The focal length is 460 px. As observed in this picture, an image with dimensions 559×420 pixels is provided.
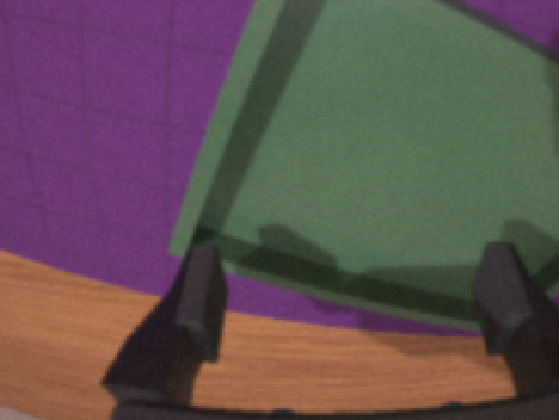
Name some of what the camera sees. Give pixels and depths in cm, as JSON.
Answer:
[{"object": "tray", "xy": [409, 144], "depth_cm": 13.2}]

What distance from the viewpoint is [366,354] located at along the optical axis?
233 millimetres

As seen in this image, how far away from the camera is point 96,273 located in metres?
0.20

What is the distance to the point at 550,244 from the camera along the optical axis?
6.30 inches

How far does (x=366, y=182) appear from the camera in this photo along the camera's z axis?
0.472 ft

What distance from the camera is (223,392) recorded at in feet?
0.95

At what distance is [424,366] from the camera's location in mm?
242

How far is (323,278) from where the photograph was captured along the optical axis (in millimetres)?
171

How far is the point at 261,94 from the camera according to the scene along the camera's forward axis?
0.12 m
